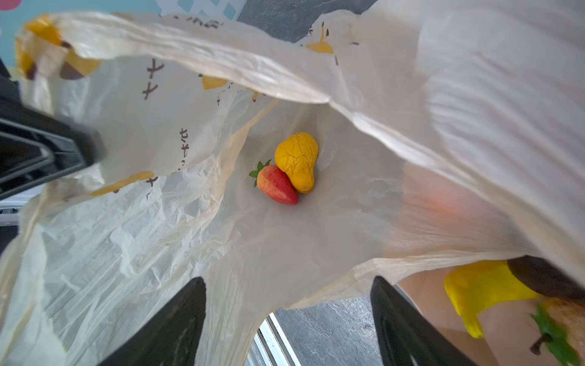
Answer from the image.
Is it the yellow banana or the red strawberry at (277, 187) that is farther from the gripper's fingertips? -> The red strawberry.
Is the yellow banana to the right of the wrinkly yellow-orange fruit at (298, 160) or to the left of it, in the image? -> Right.
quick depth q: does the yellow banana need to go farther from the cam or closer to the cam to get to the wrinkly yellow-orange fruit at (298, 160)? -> Farther.
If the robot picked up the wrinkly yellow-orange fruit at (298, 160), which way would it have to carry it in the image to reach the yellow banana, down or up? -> Down.
